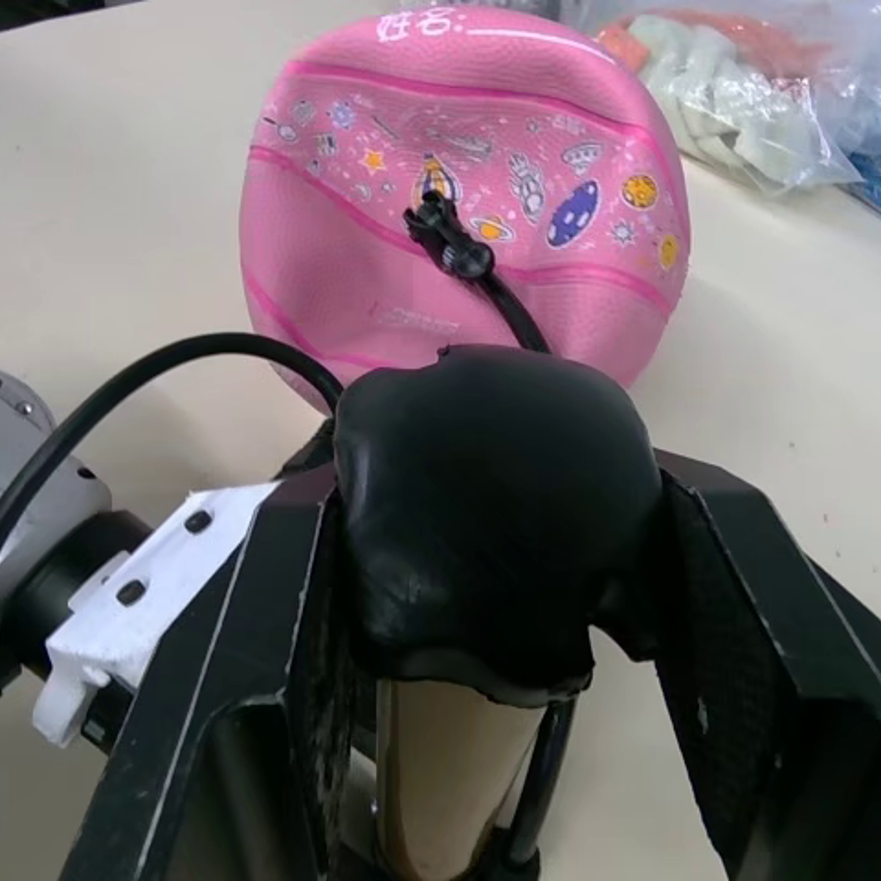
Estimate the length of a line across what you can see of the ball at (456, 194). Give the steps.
Real size ≈ 15.6 cm
Opposite edges: (243, 190), (687, 199)
Apparent size = √((687 - 243)² + (199 - 190)²) = 444 px
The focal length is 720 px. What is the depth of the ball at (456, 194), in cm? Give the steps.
Depth = focal length · real size / apparent size = 720 · 15.6 / 444 = 25.3 cm
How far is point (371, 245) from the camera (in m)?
0.27
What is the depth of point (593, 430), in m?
0.08
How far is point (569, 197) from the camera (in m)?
0.24
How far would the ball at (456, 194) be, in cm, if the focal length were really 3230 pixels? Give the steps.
Depth = focal length · real size / apparent size = 3230 · 15.6 / 444 = 113.5 cm
